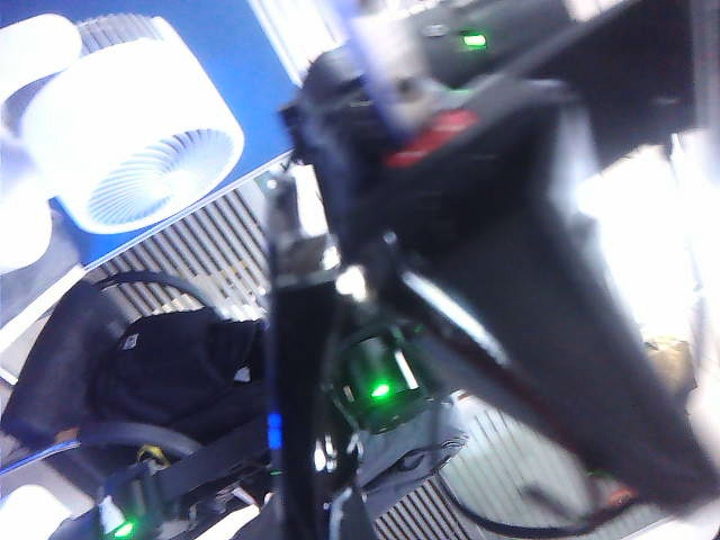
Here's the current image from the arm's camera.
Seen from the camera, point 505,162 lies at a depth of 4.7 inches.
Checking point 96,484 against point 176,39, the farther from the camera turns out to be point 96,484.
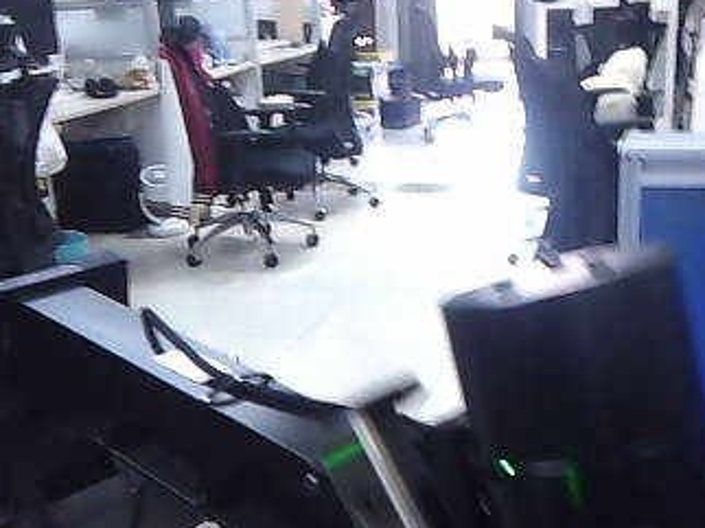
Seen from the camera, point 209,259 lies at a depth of 171.7 inches.
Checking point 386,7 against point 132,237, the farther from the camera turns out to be point 386,7.
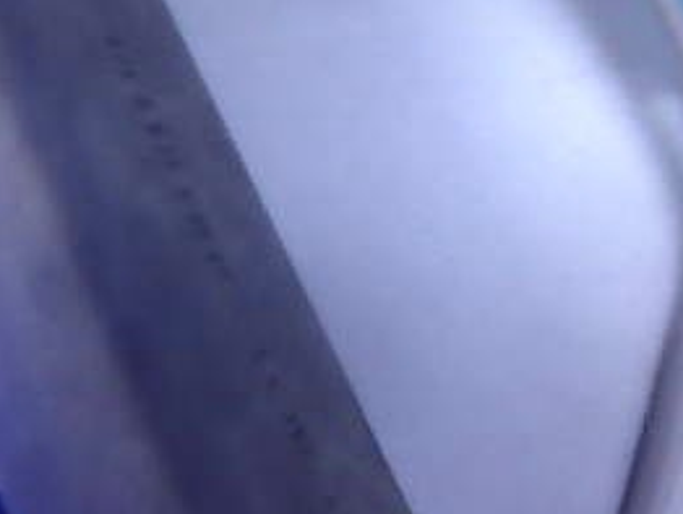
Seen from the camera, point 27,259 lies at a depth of 4.1 inches.
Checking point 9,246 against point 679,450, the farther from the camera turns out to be point 679,450.
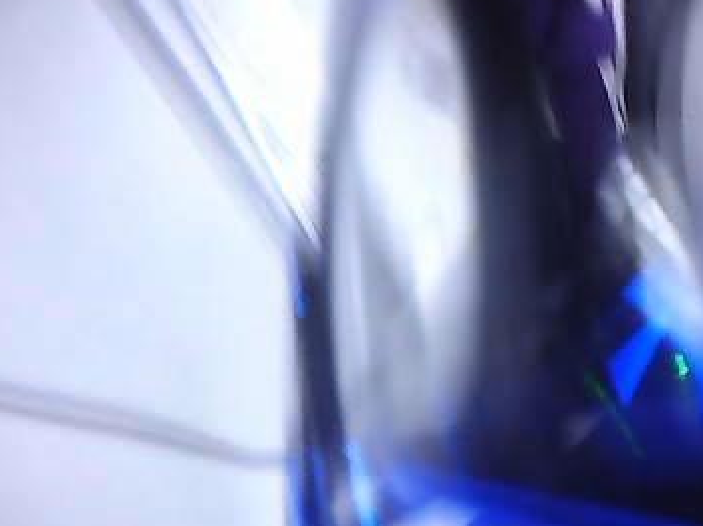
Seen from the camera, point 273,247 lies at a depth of 14.8 inches.
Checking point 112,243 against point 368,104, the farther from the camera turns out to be point 368,104.
